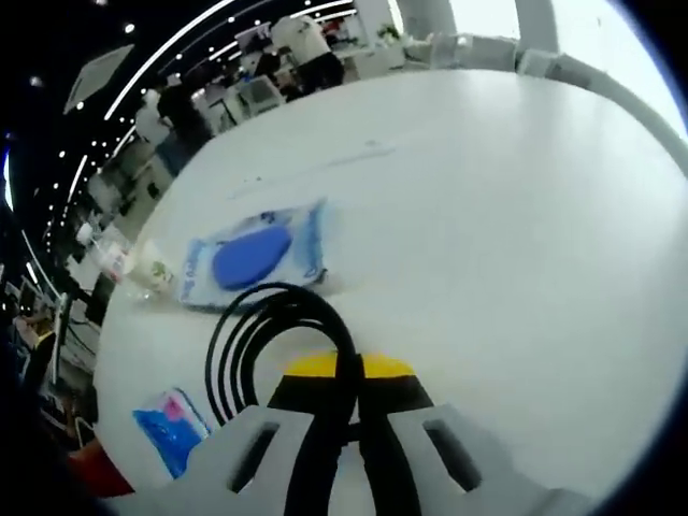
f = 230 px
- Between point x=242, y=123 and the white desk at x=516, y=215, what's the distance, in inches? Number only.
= 39.1
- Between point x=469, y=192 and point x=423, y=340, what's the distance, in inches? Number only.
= 6.3
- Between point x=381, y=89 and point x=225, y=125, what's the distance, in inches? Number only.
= 122.9
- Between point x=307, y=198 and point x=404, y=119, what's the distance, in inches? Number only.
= 9.5
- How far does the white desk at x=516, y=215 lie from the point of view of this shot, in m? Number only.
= 0.179
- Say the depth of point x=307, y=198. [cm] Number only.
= 27.7
